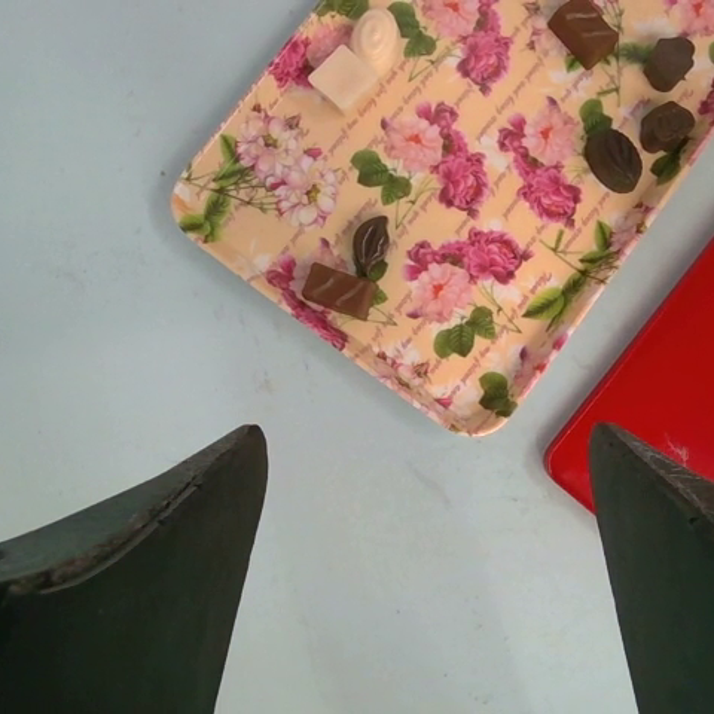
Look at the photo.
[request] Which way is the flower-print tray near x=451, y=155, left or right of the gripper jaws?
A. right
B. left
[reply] A.
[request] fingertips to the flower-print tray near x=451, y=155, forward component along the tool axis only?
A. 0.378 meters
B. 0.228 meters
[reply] B.
